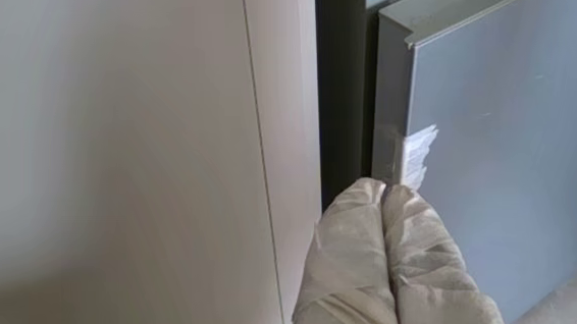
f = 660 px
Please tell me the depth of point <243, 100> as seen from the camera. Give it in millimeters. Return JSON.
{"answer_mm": 576}
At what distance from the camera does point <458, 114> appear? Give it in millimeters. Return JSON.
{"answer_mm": 639}
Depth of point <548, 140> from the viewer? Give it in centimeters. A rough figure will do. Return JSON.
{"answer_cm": 80}
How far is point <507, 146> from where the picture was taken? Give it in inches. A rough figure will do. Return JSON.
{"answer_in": 29}
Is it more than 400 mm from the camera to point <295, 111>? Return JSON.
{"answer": true}
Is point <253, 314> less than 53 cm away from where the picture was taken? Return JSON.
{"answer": false}
